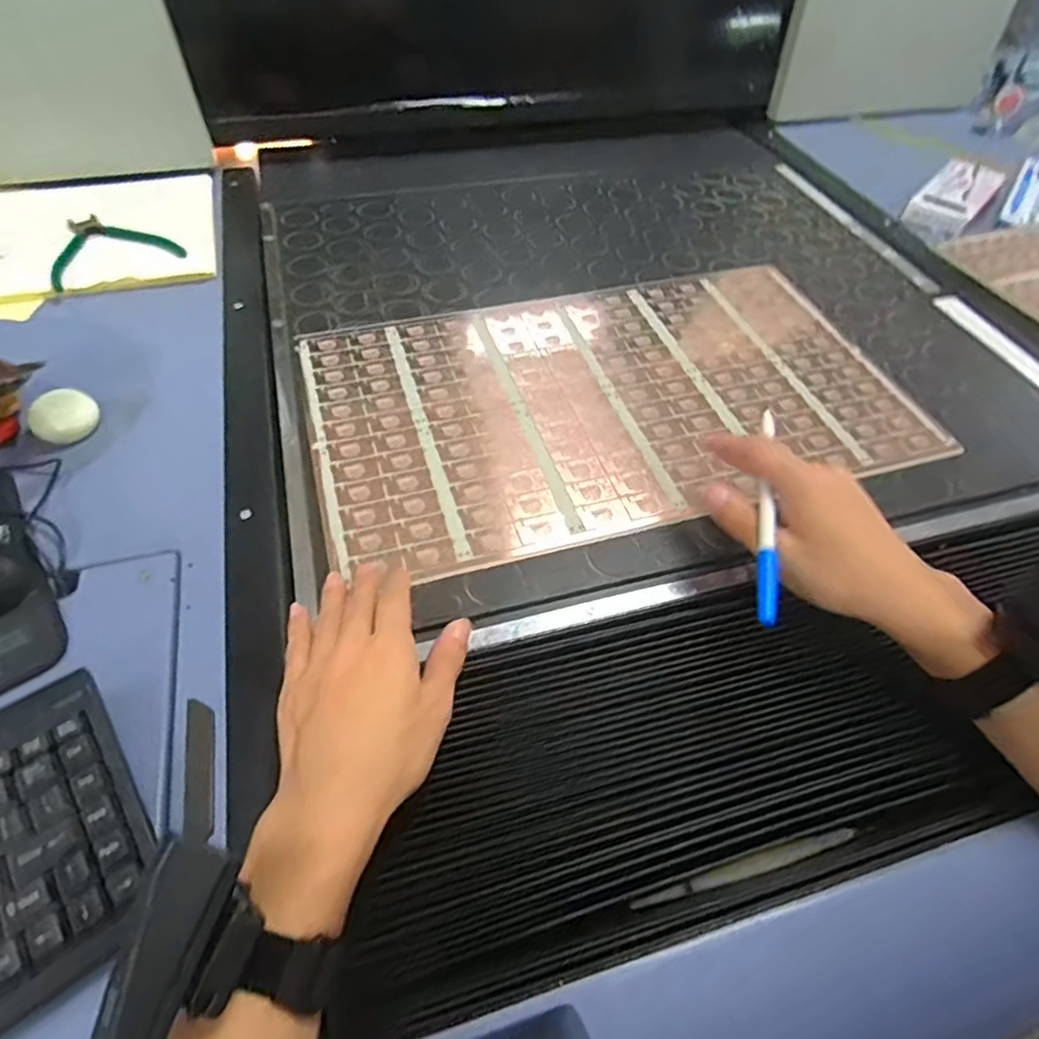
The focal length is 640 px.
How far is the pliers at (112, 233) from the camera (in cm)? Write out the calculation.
Edge pixels: (50, 288), (184, 248)
Real span parallel to the image plane ≈ 14.8 cm
Span in pixels = √((184 - 50)² + (288 - 248)²) = 140 px
Depth = focal length · real span / span in pixels = 640 · 14.8 / 140 = 67.7 cm
